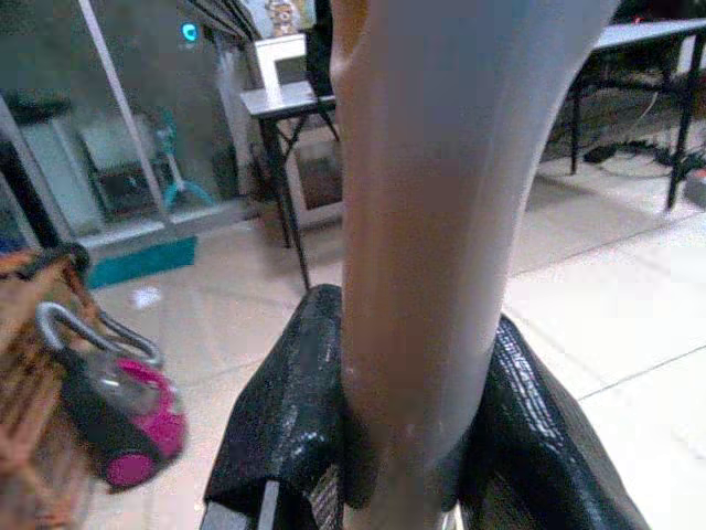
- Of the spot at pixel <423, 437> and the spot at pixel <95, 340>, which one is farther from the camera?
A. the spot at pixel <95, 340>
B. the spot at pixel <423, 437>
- A
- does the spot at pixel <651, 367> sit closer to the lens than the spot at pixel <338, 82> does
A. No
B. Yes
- A
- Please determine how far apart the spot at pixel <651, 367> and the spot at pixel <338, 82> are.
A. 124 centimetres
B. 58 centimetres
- A
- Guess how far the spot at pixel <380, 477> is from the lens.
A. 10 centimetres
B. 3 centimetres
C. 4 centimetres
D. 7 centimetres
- D
